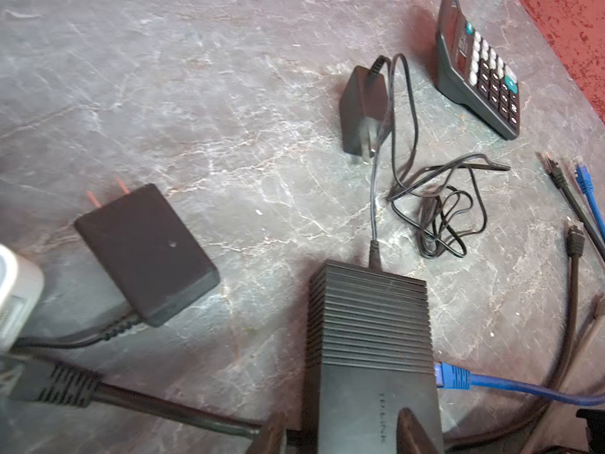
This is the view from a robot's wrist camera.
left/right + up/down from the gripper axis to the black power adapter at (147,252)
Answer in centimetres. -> Left: 8.0 cm; up: 3.4 cm.
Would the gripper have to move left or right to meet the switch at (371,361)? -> Right.
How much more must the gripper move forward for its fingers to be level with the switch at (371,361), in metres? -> 0.045 m.
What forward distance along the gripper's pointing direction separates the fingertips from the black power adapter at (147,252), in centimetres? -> 5.2 cm.
